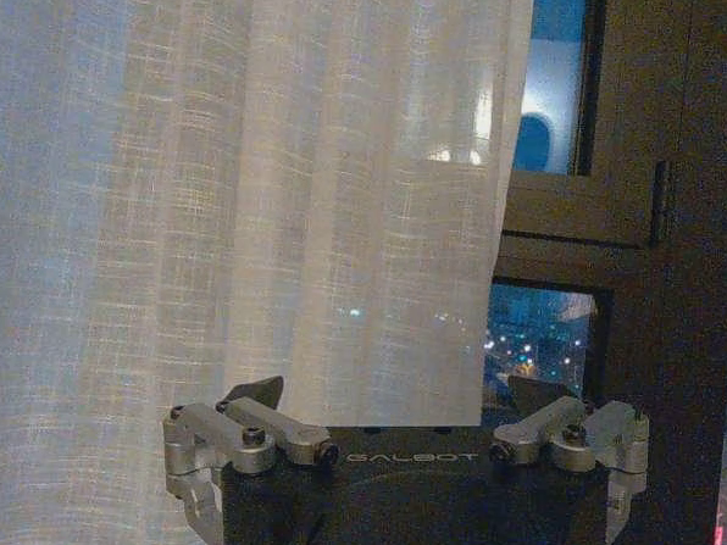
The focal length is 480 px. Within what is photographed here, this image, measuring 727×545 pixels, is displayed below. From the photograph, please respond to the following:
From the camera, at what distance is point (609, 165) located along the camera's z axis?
1.509ft

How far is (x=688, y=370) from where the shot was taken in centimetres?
45.1

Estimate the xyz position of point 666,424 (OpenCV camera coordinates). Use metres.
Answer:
(0.291, 0.147, 0.452)

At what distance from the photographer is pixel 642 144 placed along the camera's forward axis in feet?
1.502

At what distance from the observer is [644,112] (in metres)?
0.459

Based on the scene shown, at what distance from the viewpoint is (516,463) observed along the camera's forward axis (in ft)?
0.389

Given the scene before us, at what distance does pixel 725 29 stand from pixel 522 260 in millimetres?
293

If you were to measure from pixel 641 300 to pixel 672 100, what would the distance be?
196 mm

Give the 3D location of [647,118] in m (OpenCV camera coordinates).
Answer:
(0.275, -0.149, 0.458)

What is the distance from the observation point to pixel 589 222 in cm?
46.0

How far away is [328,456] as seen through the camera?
0.400 feet

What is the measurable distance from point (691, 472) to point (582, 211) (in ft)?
0.891

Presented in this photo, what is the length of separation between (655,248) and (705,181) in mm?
80

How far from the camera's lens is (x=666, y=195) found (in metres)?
0.452
